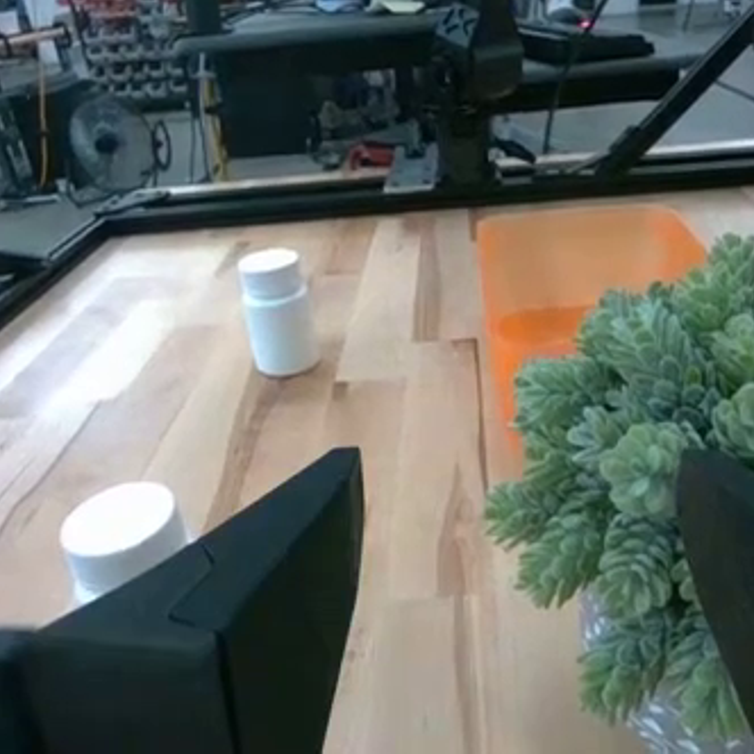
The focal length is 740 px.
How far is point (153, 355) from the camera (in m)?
0.500
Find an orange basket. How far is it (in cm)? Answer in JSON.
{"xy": [564, 255], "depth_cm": 49.6}
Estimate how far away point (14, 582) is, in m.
0.332
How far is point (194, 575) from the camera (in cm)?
6.8
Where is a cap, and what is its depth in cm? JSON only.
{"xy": [123, 530], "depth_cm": 23.7}
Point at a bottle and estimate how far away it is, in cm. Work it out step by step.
Pixel: (271, 275)
Edge pixels: (266, 249), (289, 375)
Span in the image = √((289 − 266)² + (375 − 249)²) = 128 px
True span ≈ 7.9 cm
Distance = focal length × true span / span in the image = 740 × 7.9 / 128 = 45.7 cm
